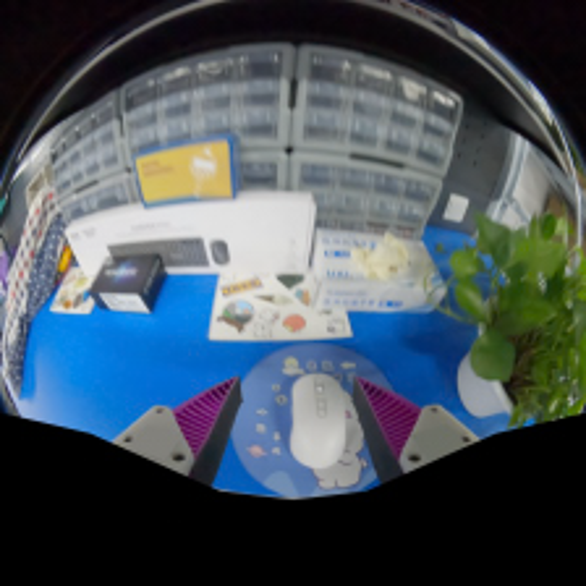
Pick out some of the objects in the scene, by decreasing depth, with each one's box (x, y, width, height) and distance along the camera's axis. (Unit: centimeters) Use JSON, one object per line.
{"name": "clear plastic drawer cabinet", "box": [290, 154, 152, 84], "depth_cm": 35.6}
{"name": "sticker sheet", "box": [209, 275, 144, 68], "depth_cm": 34.8}
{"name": "clear plastic drawer cabinet", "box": [241, 152, 47, 39], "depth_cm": 31.6}
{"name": "blue and white box", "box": [311, 230, 134, 84], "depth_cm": 31.1}
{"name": "crumpled white glove", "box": [351, 233, 57, 47], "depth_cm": 30.6}
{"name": "small black box", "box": [89, 254, 76, 60], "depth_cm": 30.0}
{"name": "yellow box", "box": [136, 136, 102, 71], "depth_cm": 24.8}
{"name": "round blue mouse pad", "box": [233, 343, 157, 154], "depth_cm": 23.1}
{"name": "white computer mouse", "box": [290, 374, 55, 94], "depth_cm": 20.9}

